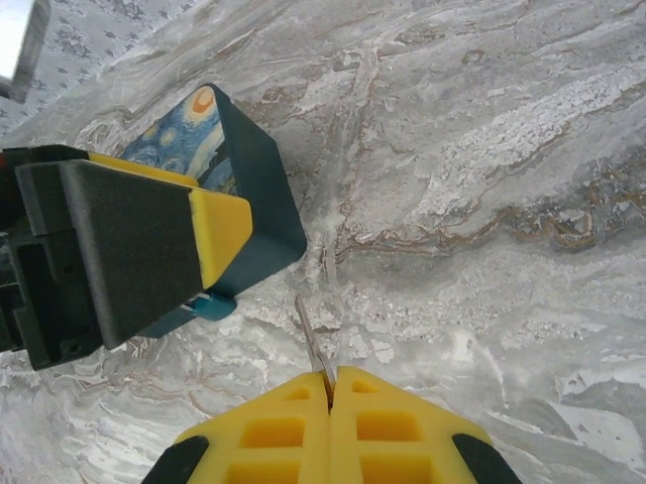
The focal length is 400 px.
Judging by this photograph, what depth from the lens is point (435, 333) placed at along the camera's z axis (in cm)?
22.6

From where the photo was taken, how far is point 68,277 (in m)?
0.119

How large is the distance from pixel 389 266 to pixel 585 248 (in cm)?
10.8

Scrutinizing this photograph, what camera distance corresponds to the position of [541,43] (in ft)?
0.818

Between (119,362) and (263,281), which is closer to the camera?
(263,281)

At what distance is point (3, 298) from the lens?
0.420 feet

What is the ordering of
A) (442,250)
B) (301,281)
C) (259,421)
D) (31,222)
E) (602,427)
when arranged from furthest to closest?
(301,281) > (442,250) > (602,427) > (31,222) > (259,421)

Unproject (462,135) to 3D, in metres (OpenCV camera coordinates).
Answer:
(0.090, -0.070, 0.257)

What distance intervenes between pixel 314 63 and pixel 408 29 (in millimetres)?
86

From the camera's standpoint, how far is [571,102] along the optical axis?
0.229 metres

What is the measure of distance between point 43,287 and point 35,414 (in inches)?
14.54

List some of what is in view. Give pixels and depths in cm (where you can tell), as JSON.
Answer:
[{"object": "padlock", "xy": [209, 306], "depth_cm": 28.8}, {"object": "key", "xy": [311, 338]}, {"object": "painted box", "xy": [245, 187], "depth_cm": 23.9}]

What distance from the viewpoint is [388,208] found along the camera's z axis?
0.267 m

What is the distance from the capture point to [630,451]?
171 mm

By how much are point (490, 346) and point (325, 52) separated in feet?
0.905

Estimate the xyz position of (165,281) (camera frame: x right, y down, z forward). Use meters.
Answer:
(-0.053, 0.013, 0.130)

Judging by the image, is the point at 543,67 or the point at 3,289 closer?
the point at 3,289

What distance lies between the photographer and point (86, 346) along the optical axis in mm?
126
